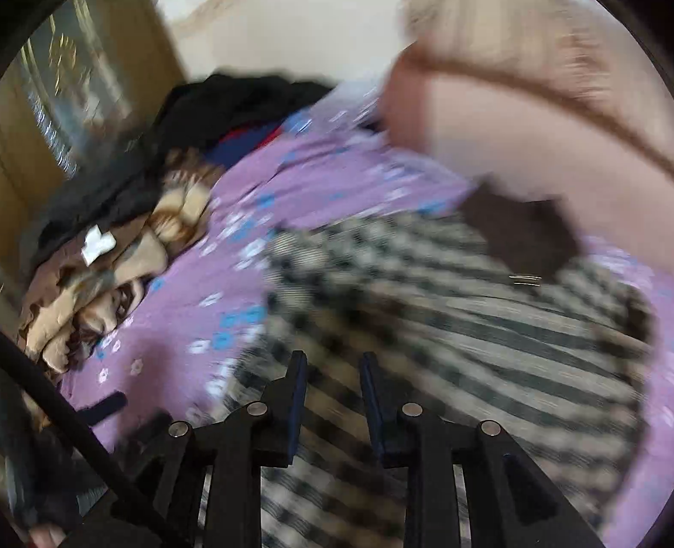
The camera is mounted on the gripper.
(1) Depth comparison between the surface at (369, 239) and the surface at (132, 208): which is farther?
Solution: The surface at (132, 208)
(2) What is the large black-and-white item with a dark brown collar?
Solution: It looks like a coat or jacket laid out on the bed.
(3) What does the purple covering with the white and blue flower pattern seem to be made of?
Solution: It seems to be made of fabric.
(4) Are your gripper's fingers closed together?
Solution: No, the two black fingers are apart with a gap between them.
